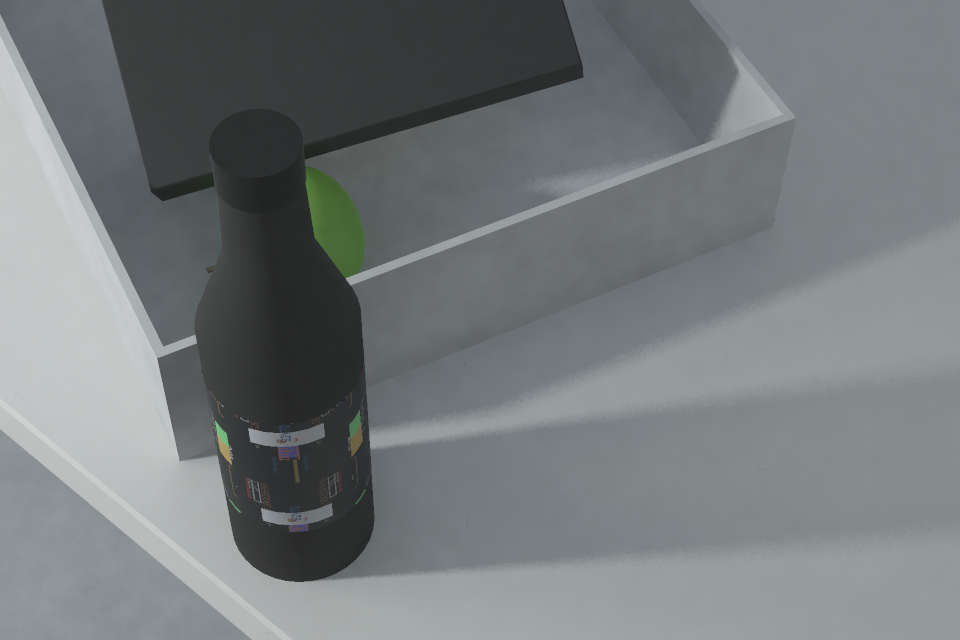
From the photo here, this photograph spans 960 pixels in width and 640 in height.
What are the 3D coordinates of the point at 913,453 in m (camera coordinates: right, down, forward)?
(0.188, 0.058, 0.789)

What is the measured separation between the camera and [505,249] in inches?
30.62

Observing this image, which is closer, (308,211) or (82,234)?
(308,211)

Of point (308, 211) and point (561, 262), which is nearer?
point (308, 211)

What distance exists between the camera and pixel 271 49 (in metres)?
0.803

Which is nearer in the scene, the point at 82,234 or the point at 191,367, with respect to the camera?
the point at 191,367

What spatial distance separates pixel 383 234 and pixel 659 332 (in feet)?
0.453

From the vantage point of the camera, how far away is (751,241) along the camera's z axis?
860 millimetres

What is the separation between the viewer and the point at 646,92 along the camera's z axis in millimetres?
915

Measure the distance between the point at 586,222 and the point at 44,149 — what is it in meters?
0.251

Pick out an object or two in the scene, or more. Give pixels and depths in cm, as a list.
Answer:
- bottle (283, 363): 63.2 cm

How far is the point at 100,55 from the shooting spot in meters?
0.926

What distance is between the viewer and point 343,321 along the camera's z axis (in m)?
0.641

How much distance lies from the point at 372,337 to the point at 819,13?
33.1 centimetres

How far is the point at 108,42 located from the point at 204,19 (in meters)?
0.143

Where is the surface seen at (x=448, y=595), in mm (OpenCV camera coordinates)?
(-13, 113, 744)

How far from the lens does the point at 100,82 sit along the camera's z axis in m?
0.915

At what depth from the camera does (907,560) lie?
756 millimetres
